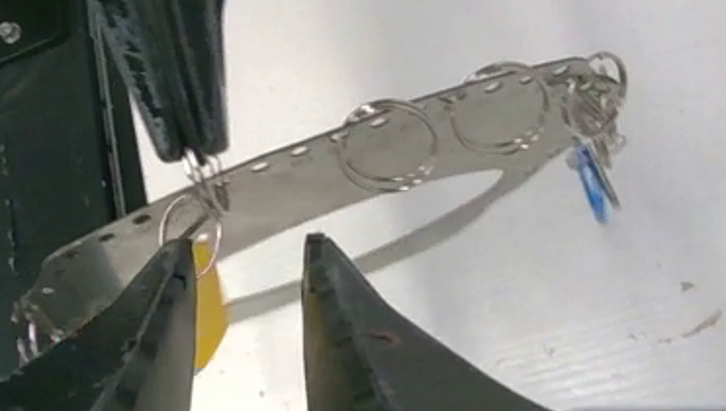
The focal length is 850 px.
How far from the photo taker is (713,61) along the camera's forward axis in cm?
38.8

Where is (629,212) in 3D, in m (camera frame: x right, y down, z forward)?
(0.113, 0.002, 0.382)

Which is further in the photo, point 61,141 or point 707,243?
point 61,141

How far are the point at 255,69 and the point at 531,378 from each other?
8.28 inches

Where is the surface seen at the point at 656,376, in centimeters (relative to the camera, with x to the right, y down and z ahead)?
(11.6, 6.8, 36.2)

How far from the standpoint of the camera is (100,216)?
0.453 meters

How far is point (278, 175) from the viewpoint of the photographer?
0.677ft

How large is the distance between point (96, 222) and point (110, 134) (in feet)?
0.175

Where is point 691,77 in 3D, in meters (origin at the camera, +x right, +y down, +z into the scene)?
(0.143, -0.057, 0.389)

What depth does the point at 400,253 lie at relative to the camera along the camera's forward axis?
404mm

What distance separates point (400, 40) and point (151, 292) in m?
0.339

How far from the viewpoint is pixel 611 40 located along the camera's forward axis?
404mm

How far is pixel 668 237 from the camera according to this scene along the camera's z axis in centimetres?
37.4

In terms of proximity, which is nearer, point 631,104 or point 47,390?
point 47,390

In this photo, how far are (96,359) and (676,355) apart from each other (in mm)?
316

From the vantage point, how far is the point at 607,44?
0.403 metres

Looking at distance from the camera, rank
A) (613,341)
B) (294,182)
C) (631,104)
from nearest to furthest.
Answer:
(294,182) → (613,341) → (631,104)

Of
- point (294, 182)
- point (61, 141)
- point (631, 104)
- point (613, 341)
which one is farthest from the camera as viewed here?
point (61, 141)

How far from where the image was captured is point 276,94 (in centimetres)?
44.5

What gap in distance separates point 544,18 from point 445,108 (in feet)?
0.742

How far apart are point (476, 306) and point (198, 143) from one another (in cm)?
24.6

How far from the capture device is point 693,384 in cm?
35.8
